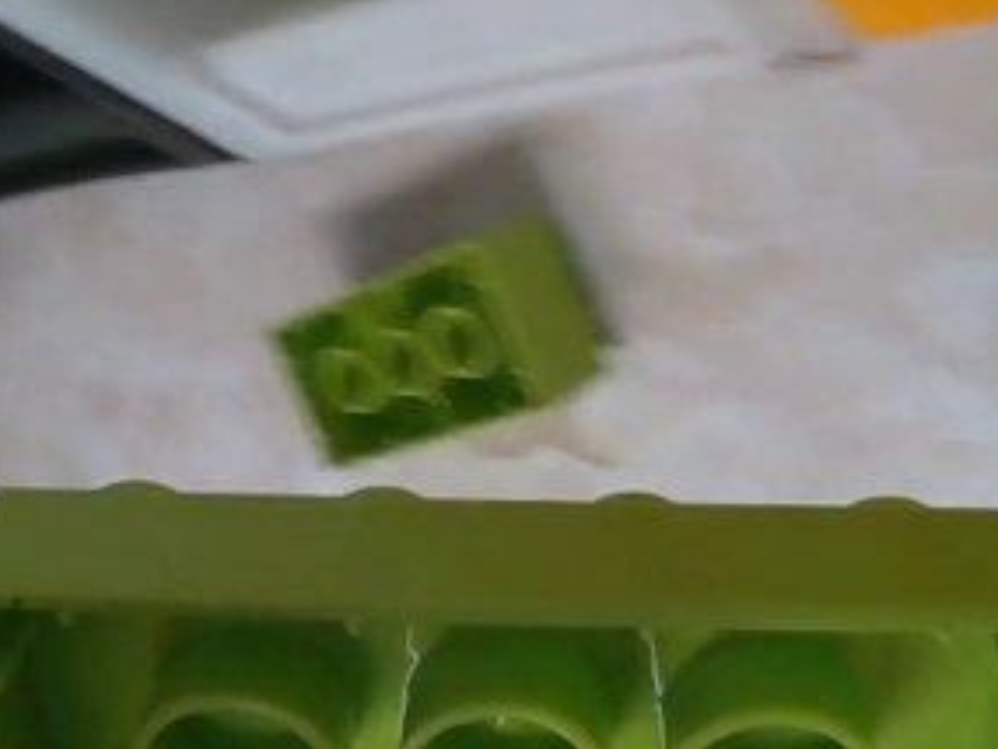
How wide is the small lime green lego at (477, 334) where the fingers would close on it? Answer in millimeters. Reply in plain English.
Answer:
31 millimeters, roughly.
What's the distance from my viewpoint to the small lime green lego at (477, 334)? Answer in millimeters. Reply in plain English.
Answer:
About 239 millimeters from the camera.
